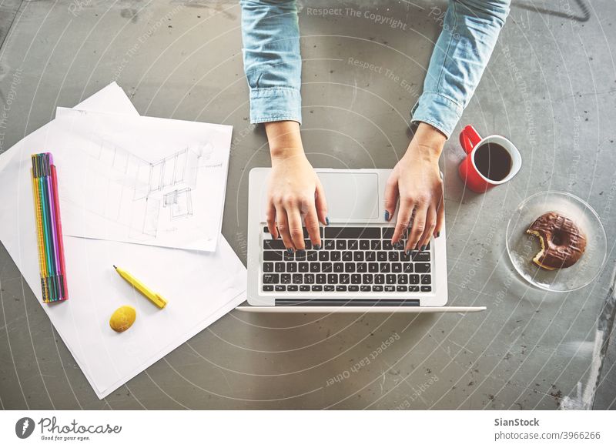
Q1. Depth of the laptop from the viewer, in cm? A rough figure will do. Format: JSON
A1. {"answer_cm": 77}

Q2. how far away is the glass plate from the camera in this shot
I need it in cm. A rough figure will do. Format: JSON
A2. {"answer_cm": 81}

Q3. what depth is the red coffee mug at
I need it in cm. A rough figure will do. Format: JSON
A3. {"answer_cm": 77}

